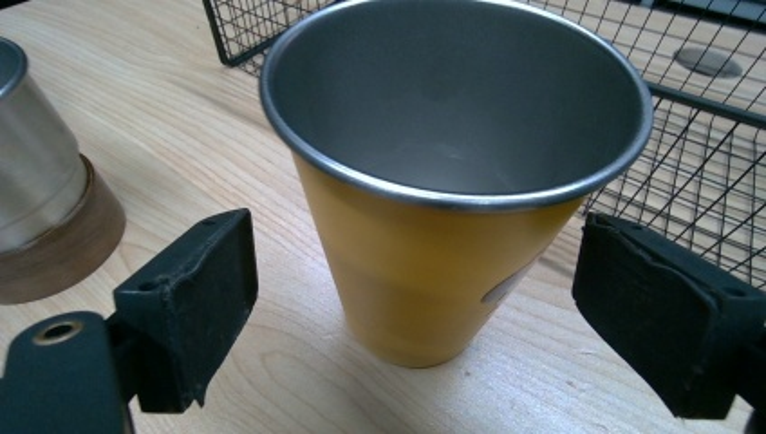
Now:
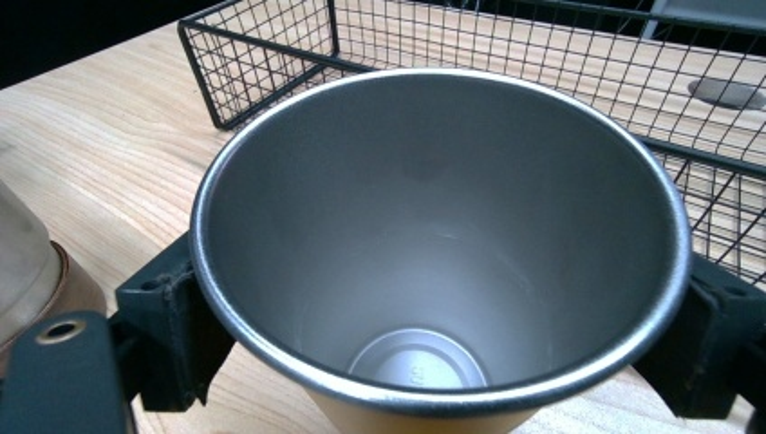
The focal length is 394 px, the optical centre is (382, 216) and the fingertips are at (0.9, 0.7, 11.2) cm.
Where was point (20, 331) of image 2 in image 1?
[50, 229]
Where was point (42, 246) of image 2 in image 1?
[73, 151]
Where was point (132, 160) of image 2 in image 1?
[138, 88]
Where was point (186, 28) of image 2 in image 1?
out of view
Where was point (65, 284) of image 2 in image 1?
[91, 192]
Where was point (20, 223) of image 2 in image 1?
[52, 122]
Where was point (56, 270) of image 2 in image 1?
[84, 178]
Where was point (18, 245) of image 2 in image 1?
[53, 142]
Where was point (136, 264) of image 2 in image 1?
[150, 185]
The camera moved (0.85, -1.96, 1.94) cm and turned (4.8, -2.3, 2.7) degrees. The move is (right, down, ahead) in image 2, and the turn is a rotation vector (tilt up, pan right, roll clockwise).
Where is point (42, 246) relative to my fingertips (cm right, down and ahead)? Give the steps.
In image 1: (73, 151)
Lens distortion: small
With the camera's turn undone = (73, 151) rotated by (-4.8, 2.3, -2.7) degrees = (98, 200)
Parallax in x = 98 - 42 = 56 px
Pixels from centre = 98 - 382 = -284 px
Depth = (focal length · move right - pixels from centre · move ahead) / parallax = (394 · 0.85 - (-284) · 1.94) / 56 = (334.9 - (-550.96)) / 56 = 885.86 / 56 = 15.8 cm
Right of the camera ≈ -13.8 cm
Down from the camera ≈ 1.2 cm
From the fingertips = (right, down, depth) - fingertips = (-13.8, 1.2, 15.8) - (0.9, 0.7, 11.2) = (-14.7, 0.5, 4.6) cm
Would the fingertips close on that exact spot? no
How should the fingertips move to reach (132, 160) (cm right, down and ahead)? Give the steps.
In image 1: (138, 88)
Lens distortion: small
With the camera's turn undone = (138, 88) rotated by (-4.8, 2.3, -2.7) degrees = (160, 137)
Parallax in x = 160 - 132 = 28 px
Pixels from centre = 160 - 382 = -222 px
Depth = (focal length · move right - pixels from centre · move ahead) / parallax = (394 · 0.85 - (-222) · 1.94) / 28 = (334.9 - (-430.68)) / 28 = 765.58 / 28 = 27.3 cm
Right of the camera ≈ -17.4 cm
Down from the camera ≈ -4.0 cm
From the fingertips = (right, down, depth) - fingertips = (-17.4, -4.0, 27.3) - (0.9, 0.7, 11.2) = (-18.3, -4.7, 16.1) cm
Would the fingertips close on that exact spot? no
